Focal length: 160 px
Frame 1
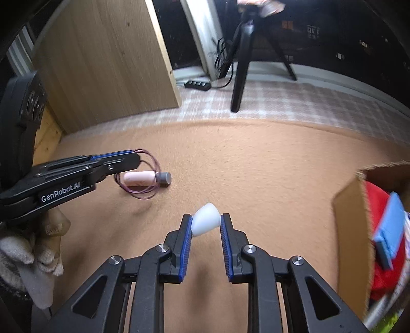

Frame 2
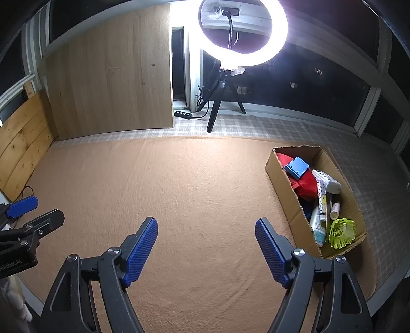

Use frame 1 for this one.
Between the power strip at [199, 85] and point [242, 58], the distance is 13.9 cm.
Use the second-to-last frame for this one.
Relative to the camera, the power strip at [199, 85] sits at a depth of 30.9 cm.
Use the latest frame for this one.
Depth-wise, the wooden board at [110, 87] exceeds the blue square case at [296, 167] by 9.3 cm.
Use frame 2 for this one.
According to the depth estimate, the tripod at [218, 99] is 42.3 cm from the camera.
